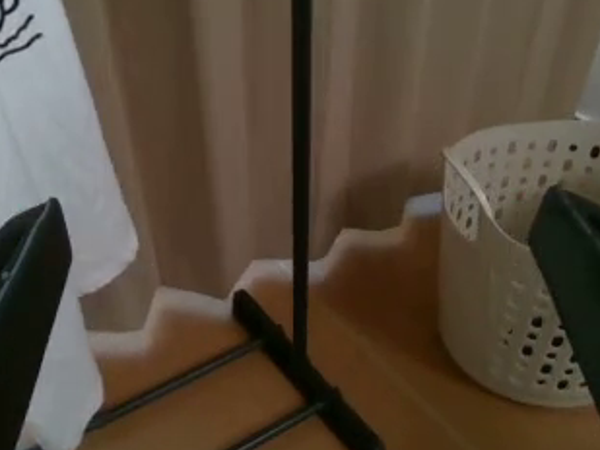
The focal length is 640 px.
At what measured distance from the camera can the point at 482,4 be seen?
3.775 feet

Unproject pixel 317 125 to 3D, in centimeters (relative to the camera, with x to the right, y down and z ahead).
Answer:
(2.4, -16.5, 105.8)

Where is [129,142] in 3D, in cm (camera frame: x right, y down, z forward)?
(-25.6, -12.4, 93.6)

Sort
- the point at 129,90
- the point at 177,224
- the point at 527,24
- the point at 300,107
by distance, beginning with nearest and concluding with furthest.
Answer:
the point at 300,107, the point at 129,90, the point at 177,224, the point at 527,24

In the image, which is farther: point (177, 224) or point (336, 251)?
point (336, 251)

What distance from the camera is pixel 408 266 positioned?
50.00 inches

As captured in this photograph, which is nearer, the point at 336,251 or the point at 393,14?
the point at 393,14

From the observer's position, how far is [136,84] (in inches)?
35.20

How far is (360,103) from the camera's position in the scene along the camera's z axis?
1.117 m

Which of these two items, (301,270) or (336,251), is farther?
(336,251)

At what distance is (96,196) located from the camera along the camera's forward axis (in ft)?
2.250

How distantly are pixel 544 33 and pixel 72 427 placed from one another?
1.141 metres

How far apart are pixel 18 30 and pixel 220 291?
661 millimetres

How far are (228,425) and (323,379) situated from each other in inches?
6.42

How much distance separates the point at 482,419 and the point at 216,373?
16.65 inches

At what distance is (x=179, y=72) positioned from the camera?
2.911ft

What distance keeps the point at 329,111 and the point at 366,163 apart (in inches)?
6.96

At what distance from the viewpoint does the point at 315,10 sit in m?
0.948

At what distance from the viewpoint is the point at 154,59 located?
874 millimetres

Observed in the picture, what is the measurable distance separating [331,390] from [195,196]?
0.370m

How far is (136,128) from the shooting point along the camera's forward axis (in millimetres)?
936

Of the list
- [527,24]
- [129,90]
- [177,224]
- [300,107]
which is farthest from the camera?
[527,24]

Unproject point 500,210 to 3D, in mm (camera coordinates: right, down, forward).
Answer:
(346, -27, 1150)
